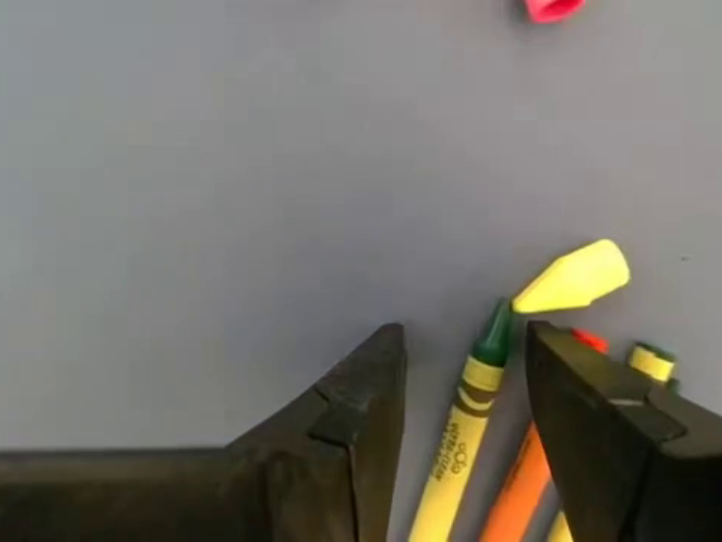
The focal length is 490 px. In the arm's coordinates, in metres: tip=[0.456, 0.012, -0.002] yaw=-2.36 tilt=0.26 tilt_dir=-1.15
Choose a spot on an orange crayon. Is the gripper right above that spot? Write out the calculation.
Orange crayon: pixel (512, 487)
Spot straight below the gripper: (463, 352)
Offset right in the picture ≈ 0.012 m
Offset up in the picture ≈ -0.032 m
Picture right, in the arm's axes = (cos(yaw), sin(yaw)) = (cos(-2.36), sin(-2.36)) = (-0.710, -0.704)
Picture up, in the arm's axes = (-sin(yaw), cos(yaw)) = (0.704, -0.710)
Move = offset right · picture right + offset up · picture up = 0.012 · (-0.710, -0.704) + (-0.032) · (0.704, -0.710) = (-0.031, 0.014) m
Target = tip + move = (0.456, 0.012) + (-0.031, 0.014) = (0.425, 0.026) m
Distance to move = √((-0.031)² + 0.014²) = 0.034 m
Lined up (within 0.02 m)? 0.034 ≥ 0.02, so no
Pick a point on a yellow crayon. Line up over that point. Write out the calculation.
Yellow crayon: pixel (464, 414)
Spot straight below the gripper: (463, 352)
Offset right in the picture ≈ 0.000 m
Offset up in the picture ≈ -0.013 m
Picture right, in the arm's axes = (cos(yaw), sin(yaw)) = (cos(-2.36), sin(-2.36)) = (-0.710, -0.704)
Picture up, in the arm's axes = (-sin(yaw), cos(yaw)) = (0.704, -0.710)
Move = offset right · picture right + offset up · picture up = 0.000 · (-0.710, -0.704) + (-0.013) · (0.704, -0.710) = (-0.009, 0.009) m
Target = tip + move = (0.456, 0.012) + (-0.009, 0.009) = (0.447, 0.021) m
Distance to move = √((-0.009)² + 0.009²) = 0.013 m
Lined up already (within 0.02 m)? 0.013 < 0.02, so yes
